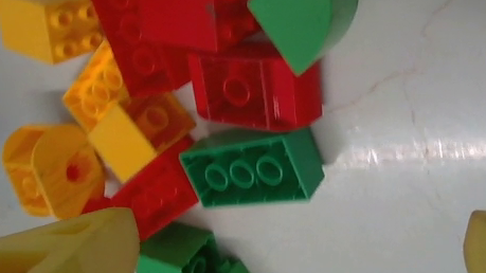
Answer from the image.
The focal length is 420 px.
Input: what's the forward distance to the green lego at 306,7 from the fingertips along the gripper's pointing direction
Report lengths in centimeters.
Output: 6.7 centimeters
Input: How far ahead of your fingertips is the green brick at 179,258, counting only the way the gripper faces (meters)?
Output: 0.094 meters
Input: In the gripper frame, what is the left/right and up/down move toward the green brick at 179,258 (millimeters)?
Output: 68 millimeters to the left / 121 millimeters down
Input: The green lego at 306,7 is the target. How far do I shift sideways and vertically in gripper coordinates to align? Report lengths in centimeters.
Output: 0.1 centimeters to the right / 3.2 centimeters up
